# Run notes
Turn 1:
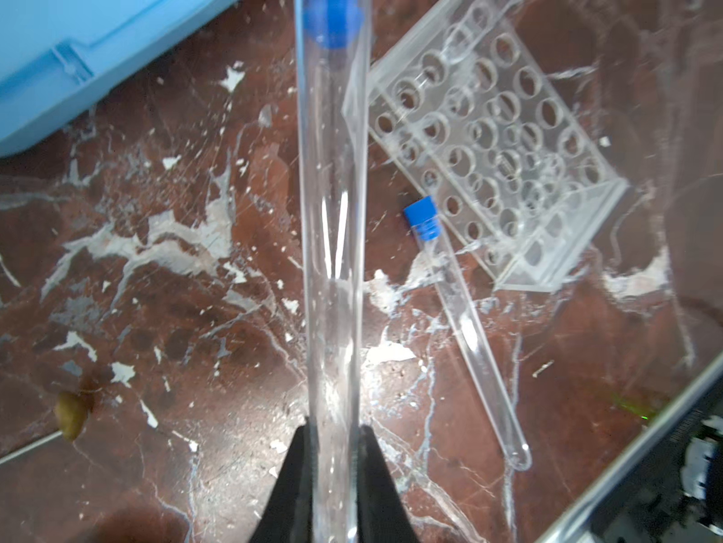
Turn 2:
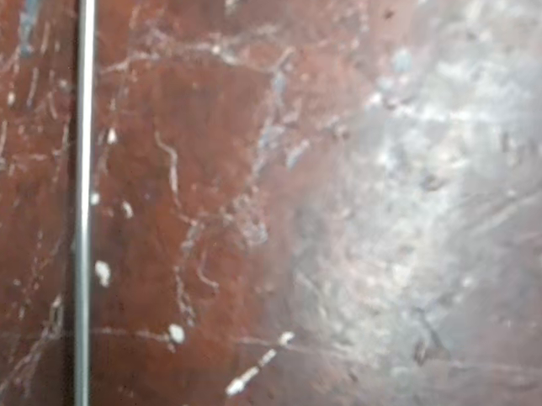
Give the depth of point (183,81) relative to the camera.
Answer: 3.1 inches.
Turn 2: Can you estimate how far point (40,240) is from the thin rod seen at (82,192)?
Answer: 0.4 inches.
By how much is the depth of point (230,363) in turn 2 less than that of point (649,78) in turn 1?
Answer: 5.7 inches.
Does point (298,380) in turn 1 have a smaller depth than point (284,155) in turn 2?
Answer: No.
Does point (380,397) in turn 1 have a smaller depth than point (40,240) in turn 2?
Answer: No.
